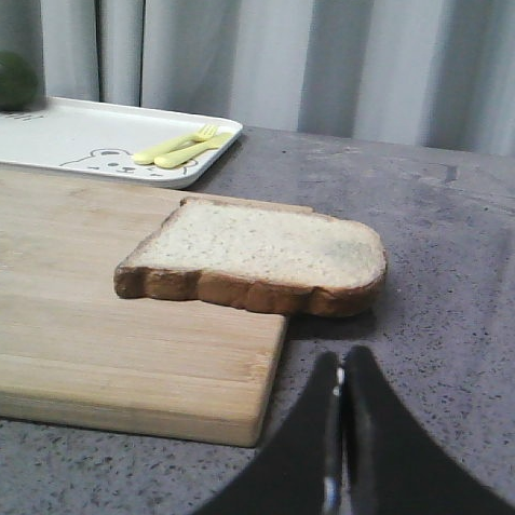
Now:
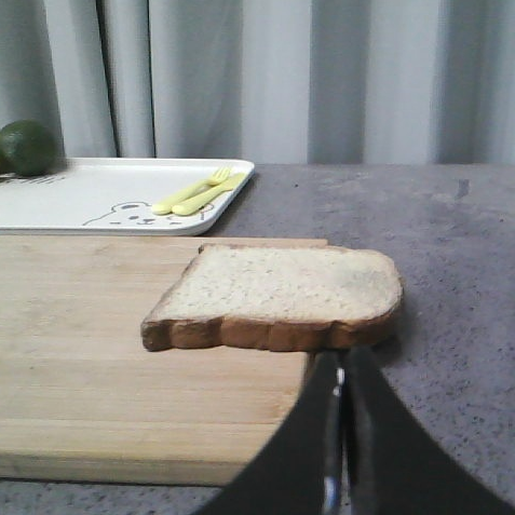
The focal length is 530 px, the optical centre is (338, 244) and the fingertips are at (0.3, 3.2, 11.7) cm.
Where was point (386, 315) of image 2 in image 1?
[368, 287]
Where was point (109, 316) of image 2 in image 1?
[81, 259]
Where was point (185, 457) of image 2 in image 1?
[150, 406]
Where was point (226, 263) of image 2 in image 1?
[208, 219]
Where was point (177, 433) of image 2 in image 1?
[144, 382]
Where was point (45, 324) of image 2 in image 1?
[12, 259]
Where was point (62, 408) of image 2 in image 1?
[23, 345]
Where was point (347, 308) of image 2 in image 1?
[329, 275]
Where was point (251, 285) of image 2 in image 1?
[233, 243]
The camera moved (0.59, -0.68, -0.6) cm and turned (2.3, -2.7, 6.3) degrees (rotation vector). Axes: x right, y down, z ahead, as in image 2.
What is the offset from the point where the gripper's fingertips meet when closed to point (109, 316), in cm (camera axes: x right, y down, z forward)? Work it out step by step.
Match in image 1: (81, 259)
Lens distortion: small
With the camera's turn undone = (81, 259) rotated by (-2.3, 2.7, -6.3) degrees = (115, 306)
Shift in y = 306 − 316 = -10 px
Pixels from centre = 306 − 244 = 62 px
Depth = (focal length × move down − pixels from centre × move ahead) / shift = (530 × (-0.68) − 62 × (-0.6)) / (-10) = (-360.4 − (-37.2)) / (-10) = -323.2 / (-10) = 32.3 cm
Right of the camera ≈ -13.8 cm
Down from the camera ≈ 4.4 cm
Offset = (right, down, depth) − fingertips = (-13.8, 4.4, 32.3) − (0.3, 3.2, 11.7) = (-14.1, 1.2, 20.6) cm
Between the fingers? no
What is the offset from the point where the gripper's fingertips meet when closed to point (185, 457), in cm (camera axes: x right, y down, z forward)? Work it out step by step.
Match in image 1: (150, 406)
Lens distortion: small, but the shift is too small to rely on once the turn is undone
Depth by eye ≈ 21.8 cm
Right of the camera ≈ -6.3 cm
Down from the camera ≈ 8.6 cm
Offset = (right, down, depth) − fingertips = (-6.3, 8.6, 21.8) − (0.3, 3.2, 11.7) = (-6.6, 5.4, 10.1) cm
Between the fingers? no
